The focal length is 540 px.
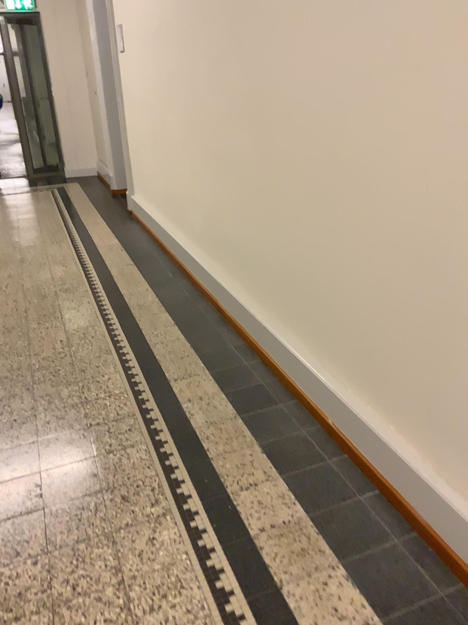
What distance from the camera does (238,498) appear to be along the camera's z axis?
187 centimetres

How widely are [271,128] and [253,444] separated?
1292mm

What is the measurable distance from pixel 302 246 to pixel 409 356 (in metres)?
0.72

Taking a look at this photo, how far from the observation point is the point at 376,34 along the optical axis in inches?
59.7

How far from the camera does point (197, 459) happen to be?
6.77ft

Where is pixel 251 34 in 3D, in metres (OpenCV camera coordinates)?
(0.07, -1.18, 2.28)

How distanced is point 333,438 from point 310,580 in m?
0.65

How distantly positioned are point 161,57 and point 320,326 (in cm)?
255

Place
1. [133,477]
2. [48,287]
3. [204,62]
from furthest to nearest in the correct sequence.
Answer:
1. [48,287]
2. [204,62]
3. [133,477]

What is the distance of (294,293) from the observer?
2349mm

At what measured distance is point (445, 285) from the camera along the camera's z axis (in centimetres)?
143

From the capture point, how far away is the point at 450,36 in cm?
126

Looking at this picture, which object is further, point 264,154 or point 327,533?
point 264,154

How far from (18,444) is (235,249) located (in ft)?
4.72

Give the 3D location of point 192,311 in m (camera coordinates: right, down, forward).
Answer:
(-0.25, -0.01, 3.30)

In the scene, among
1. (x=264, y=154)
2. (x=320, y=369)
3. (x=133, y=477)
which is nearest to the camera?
(x=133, y=477)

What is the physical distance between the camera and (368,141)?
1.64 m

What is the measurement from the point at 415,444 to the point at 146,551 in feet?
2.94

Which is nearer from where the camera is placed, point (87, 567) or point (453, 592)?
point (453, 592)

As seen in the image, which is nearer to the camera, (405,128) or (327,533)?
(405,128)

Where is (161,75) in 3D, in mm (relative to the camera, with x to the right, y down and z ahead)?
(-514, -1684, 3821)

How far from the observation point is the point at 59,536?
68.9 inches

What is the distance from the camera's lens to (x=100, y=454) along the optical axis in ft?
6.93
